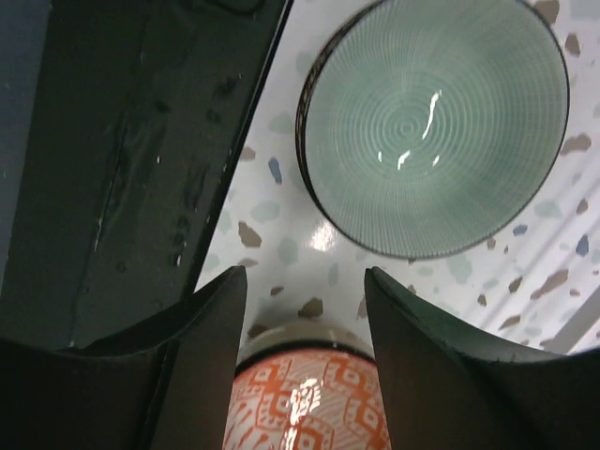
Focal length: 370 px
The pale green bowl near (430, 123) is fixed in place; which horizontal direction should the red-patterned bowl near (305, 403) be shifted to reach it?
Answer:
right
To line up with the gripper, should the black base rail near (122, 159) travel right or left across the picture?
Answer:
right
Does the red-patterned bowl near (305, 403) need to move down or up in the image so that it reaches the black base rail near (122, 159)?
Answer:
up
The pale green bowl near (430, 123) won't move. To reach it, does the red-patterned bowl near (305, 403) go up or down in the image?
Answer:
up
